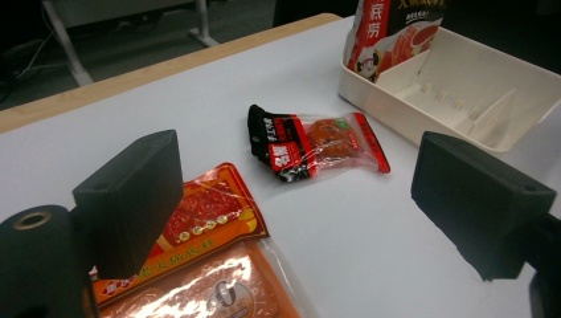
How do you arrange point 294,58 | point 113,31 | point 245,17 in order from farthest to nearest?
point 245,17
point 113,31
point 294,58

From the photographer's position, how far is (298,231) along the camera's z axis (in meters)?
0.26

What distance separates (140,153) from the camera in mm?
78

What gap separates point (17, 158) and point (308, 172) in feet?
0.99

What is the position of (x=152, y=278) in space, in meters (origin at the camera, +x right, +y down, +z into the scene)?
(-0.093, 0.088, 0.209)

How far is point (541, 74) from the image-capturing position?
336mm

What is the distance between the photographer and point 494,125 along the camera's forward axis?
37.4 centimetres

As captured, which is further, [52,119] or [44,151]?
[52,119]

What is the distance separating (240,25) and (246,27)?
5.0cm

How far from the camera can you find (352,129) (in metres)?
0.34

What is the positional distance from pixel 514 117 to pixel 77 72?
70.57 inches

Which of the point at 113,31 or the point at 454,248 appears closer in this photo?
the point at 454,248

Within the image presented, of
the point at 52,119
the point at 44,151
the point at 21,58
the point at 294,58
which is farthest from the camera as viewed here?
the point at 21,58

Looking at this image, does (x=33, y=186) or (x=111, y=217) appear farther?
(x=33, y=186)

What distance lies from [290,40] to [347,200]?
1.185ft

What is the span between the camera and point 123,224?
0.213 feet

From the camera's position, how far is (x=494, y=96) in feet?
1.24

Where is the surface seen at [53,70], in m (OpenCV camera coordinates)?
(-1.222, -0.473, 1.538)

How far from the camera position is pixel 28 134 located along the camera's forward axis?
31.7 centimetres

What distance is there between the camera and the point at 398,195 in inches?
11.96

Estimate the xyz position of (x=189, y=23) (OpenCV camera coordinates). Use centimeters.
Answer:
(-65.6, -99.2, 209.4)

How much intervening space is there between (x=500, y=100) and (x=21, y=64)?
82.15 inches

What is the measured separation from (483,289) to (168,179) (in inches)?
11.02
